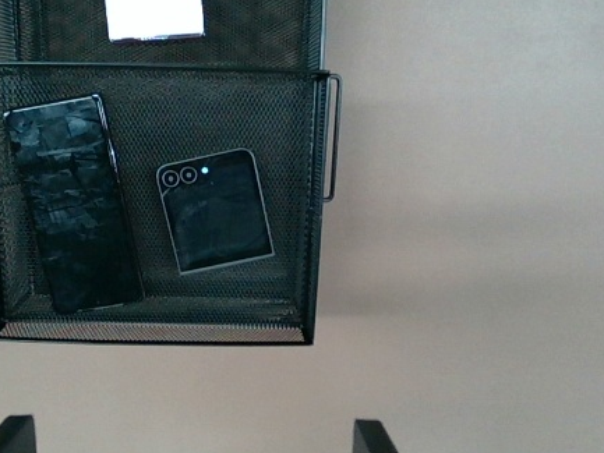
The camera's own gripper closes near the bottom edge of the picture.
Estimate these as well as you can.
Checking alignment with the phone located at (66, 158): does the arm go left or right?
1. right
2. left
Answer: 2
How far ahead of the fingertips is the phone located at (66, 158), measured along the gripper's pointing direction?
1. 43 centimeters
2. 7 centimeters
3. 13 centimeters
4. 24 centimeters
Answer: 4
